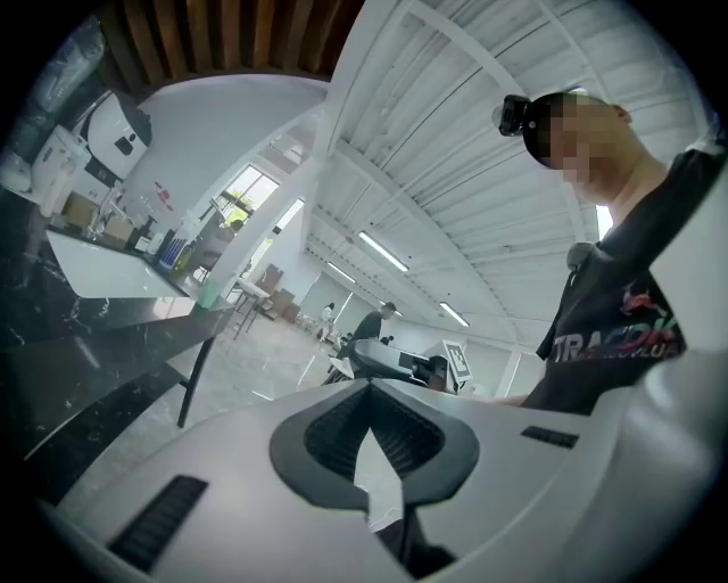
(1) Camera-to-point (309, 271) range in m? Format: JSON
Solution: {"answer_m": 4.8}
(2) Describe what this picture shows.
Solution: A fisheye view over a pale gripper with dark jaws shows a person in a black printed T-shirt with a device strapped to their head, standing in a bright white room with a dark marble-look counter on the left and other people in the background.
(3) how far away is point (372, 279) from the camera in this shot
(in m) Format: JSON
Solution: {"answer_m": 4.7}
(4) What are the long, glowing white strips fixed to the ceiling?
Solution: Ceiling light fixtures
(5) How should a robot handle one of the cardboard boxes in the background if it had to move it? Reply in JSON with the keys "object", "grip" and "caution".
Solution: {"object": "cardboard box", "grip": "hold it firmly on two opposite sides and keep it level", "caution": "avoid squeezing hard enough to crush the cardboard"}
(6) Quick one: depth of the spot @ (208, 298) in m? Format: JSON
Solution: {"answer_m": 0.5}
